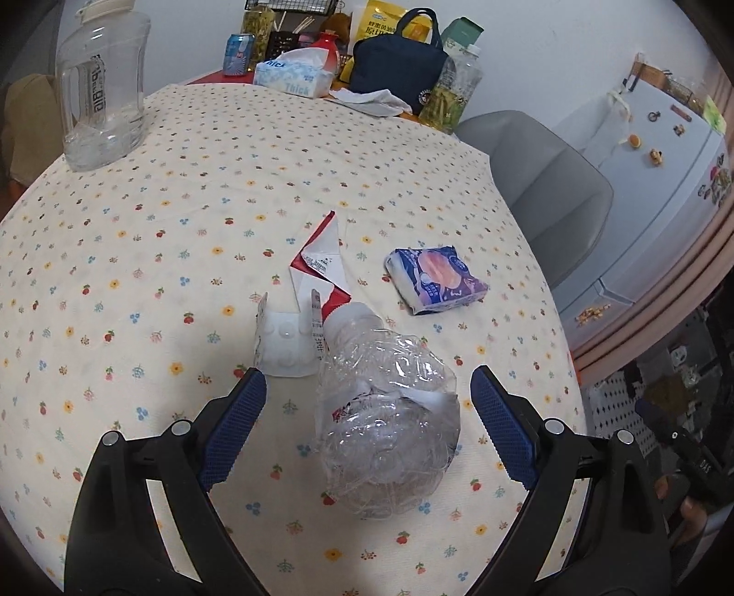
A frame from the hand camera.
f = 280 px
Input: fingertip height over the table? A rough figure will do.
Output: 3cm
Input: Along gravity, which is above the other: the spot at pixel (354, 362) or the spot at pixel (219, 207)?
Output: the spot at pixel (354, 362)
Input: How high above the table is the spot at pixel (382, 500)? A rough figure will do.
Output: 2cm
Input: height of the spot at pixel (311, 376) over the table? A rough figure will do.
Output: 0cm
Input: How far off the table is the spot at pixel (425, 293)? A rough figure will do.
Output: 2cm
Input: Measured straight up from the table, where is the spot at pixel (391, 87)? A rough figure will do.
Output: 5cm
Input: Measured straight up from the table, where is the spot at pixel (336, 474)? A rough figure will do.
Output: 2cm
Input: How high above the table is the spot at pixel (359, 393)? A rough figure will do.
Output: 4cm
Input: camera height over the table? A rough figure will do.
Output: 15cm
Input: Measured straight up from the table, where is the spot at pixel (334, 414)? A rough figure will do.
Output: 3cm
